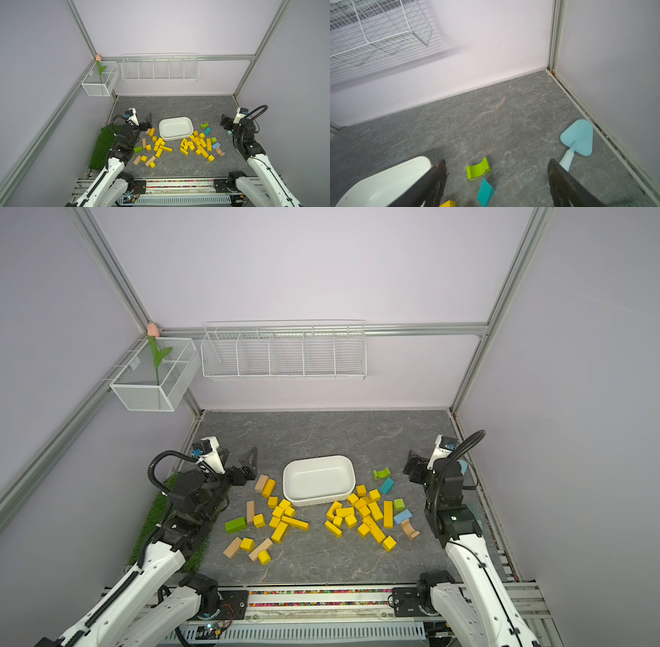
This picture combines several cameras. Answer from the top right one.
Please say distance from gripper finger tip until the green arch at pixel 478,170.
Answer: around 25.8 cm
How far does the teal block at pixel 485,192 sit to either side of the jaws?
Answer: left: 2.6 cm
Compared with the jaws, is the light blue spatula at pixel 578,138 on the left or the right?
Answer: right
